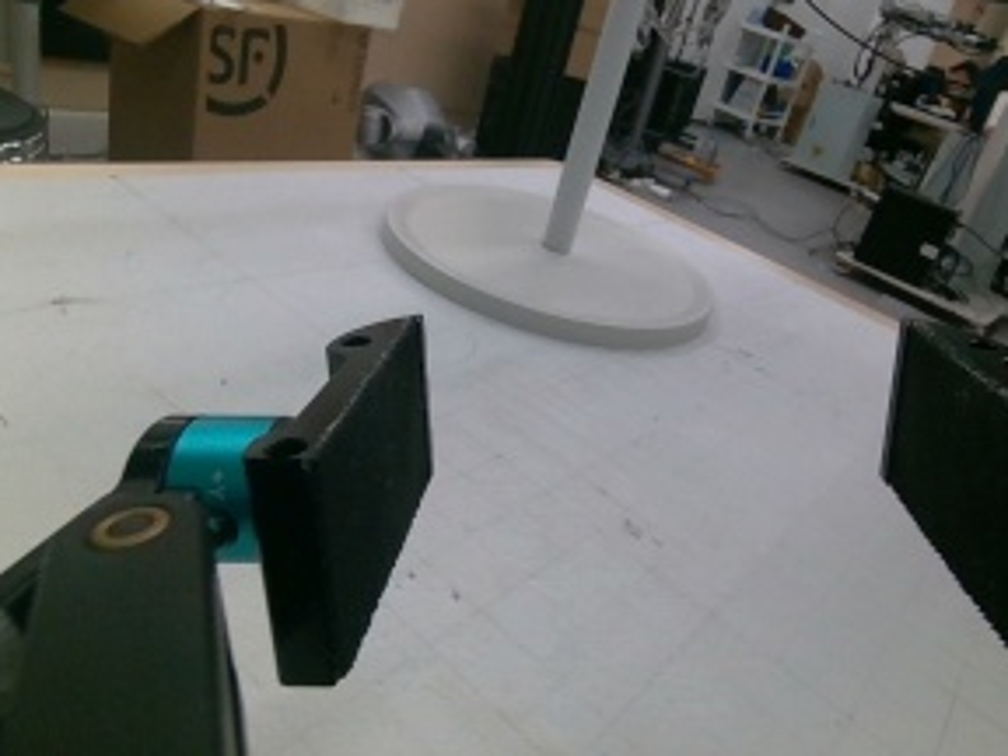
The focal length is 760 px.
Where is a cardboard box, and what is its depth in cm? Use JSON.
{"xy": [236, 82], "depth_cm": 165.6}
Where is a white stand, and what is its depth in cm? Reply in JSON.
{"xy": [617, 295], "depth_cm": 43.3}
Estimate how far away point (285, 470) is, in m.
0.07
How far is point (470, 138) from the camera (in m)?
2.90
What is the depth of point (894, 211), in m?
3.00
